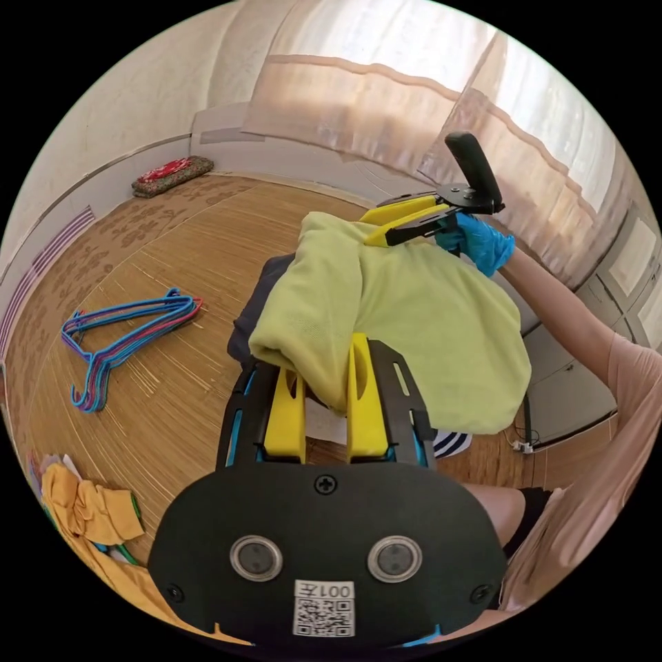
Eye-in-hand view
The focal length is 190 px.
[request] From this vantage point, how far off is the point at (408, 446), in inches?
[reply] It's roughly 2.4 inches from the lens.
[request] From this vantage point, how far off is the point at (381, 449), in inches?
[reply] It's roughly 2.4 inches from the lens.
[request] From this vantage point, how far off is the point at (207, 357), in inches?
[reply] It's roughly 12.7 inches from the lens.
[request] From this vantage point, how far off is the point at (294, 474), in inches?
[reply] It's roughly 1.9 inches from the lens.
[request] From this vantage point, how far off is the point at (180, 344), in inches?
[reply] It's roughly 12.7 inches from the lens.
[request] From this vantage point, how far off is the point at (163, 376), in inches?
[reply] It's roughly 10.9 inches from the lens.
